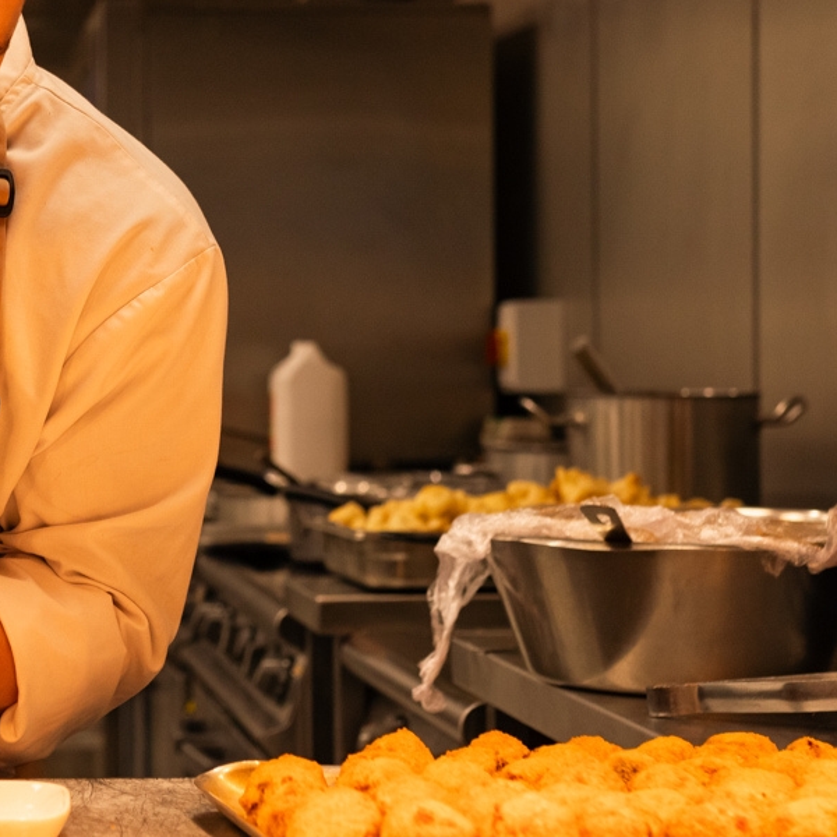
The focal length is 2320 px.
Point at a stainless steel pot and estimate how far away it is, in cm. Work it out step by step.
Pixel: (677, 438)
Edge pixels: (567, 433), (805, 415)
Apparent size = sqrt((805 - 567)^2 + (433 - 415)^2) = 239 px
Actual size ≈ 29.4 cm
Distance = focal length * actual size / apparent size = 2320 * 29.4 / 239 = 285.4 cm
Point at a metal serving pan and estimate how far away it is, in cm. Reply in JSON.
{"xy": [677, 613], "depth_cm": 186.5}
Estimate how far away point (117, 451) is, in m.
1.635
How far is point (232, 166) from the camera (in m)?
3.929
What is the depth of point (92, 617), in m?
1.606
